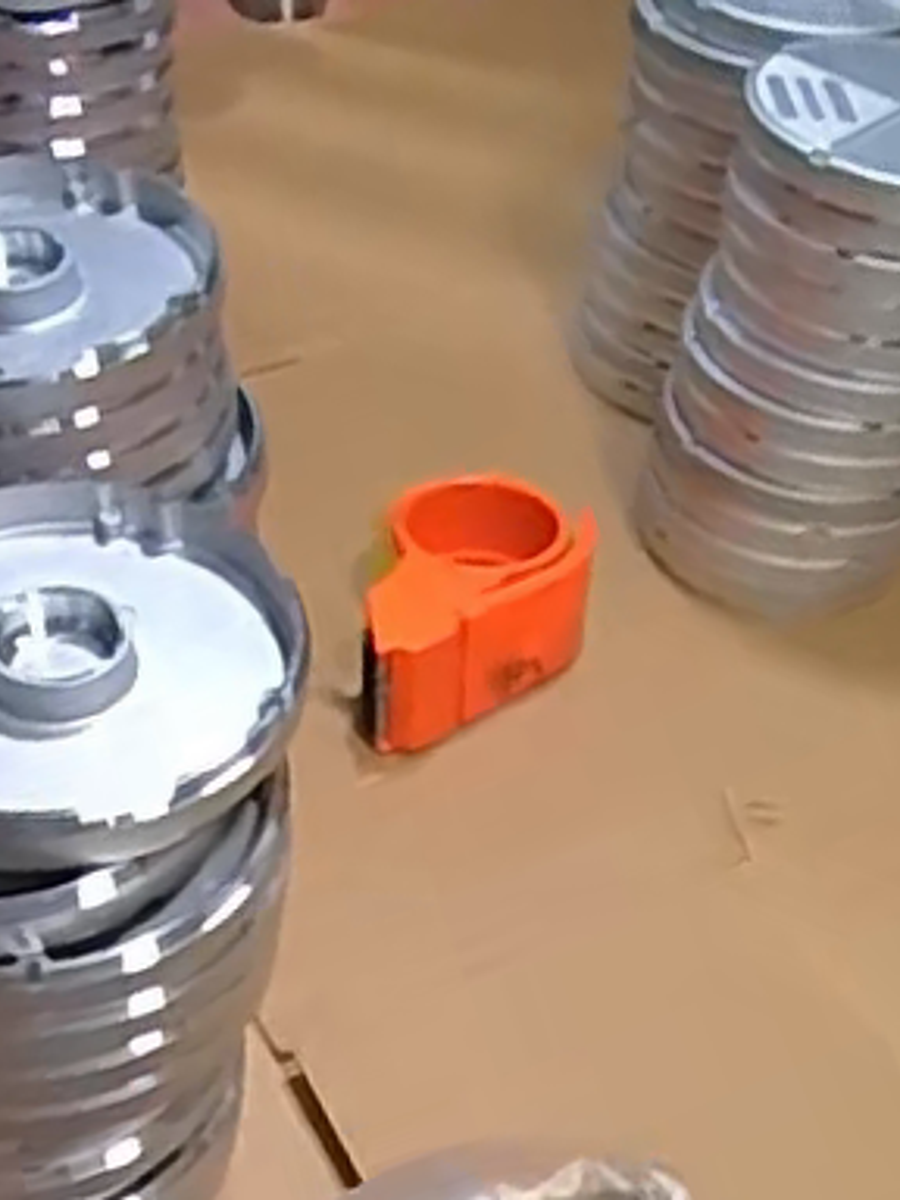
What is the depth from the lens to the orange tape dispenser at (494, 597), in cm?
76.6
